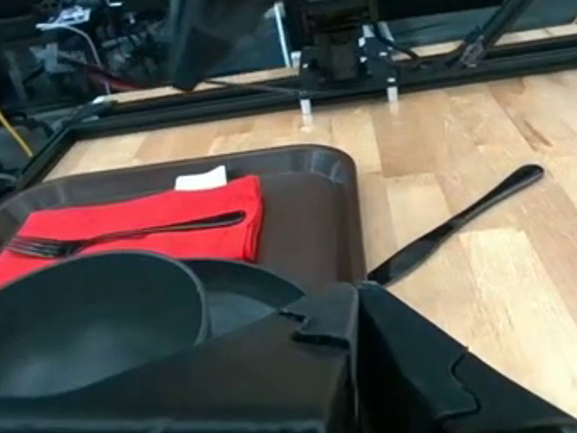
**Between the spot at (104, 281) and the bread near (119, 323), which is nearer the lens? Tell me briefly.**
I don't see the bread anywhere in the frame.

**Point to a knife, then give the depth in centimeters.**
(457, 220), 42.6 cm

**What's the 3D distance the spot at (459, 259) to the spot at (229, 263)? (Unit: centimeters) Tell me briefly.**
They're about 16.3 cm apart.

**Between the spot at (410, 425) and the spot at (290, 26), how far is it? (Unit: centimeters) Tell me briefly.**
Close to 94.1 cm.

